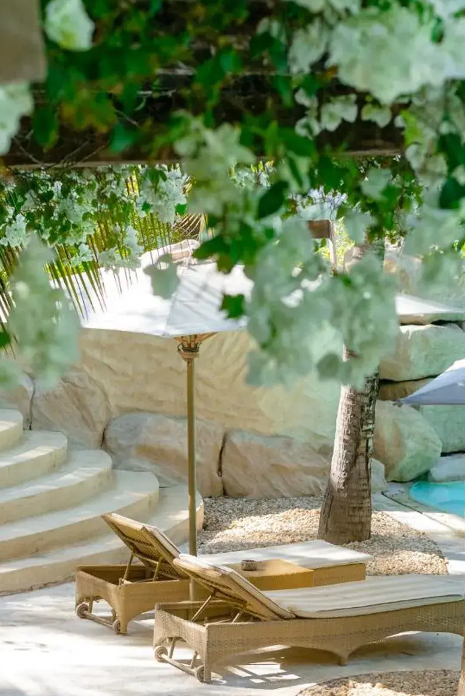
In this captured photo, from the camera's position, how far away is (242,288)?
10086 mm

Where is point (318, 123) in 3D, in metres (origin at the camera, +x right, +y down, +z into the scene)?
(0.15, -0.38, 2.43)

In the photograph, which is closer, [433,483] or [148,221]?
[148,221]

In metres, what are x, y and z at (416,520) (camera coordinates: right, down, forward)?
(1.84, 1.72, 14.20)

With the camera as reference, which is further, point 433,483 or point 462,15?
point 433,483

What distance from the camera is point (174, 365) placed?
1582cm

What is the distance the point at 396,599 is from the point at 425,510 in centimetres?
550

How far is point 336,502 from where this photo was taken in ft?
41.9

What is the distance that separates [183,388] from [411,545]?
4.00 metres

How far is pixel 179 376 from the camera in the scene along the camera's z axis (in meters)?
15.9

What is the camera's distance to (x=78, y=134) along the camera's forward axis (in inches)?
134

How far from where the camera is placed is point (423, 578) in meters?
10.2

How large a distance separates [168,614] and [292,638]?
0.85m

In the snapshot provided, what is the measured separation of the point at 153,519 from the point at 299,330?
11220 millimetres

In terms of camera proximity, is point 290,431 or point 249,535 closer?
point 249,535

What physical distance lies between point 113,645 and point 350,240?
24.2 ft

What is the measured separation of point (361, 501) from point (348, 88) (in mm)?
10311

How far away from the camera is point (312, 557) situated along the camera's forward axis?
11278 millimetres

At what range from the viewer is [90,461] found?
14100mm

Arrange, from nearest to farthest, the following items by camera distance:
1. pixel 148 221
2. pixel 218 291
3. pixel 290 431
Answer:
pixel 148 221 → pixel 218 291 → pixel 290 431

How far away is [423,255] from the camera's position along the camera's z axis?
248 cm

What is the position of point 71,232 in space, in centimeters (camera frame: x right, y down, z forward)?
(-60, -43, 534)

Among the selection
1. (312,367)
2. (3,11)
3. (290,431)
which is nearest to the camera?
(3,11)
